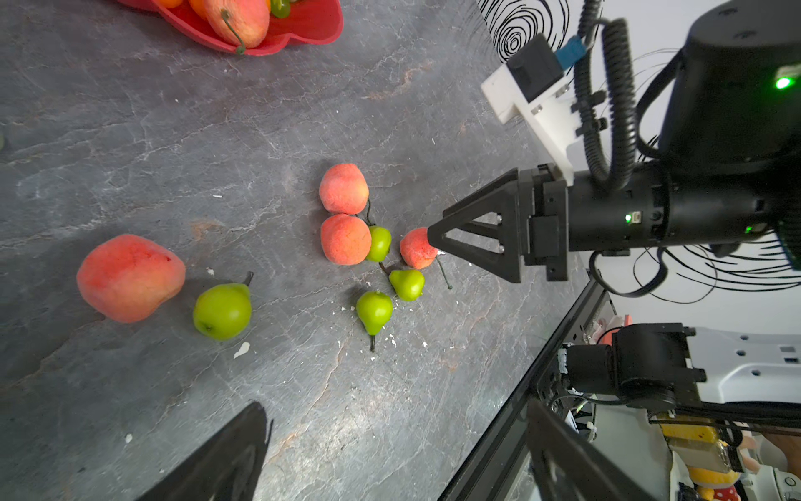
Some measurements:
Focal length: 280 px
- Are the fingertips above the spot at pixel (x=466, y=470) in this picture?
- Yes.
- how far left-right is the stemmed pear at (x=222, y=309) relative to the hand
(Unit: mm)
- Left: 102 millimetres.
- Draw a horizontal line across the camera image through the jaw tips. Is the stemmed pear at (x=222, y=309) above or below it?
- Above.
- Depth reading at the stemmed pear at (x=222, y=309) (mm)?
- 166 millimetres.
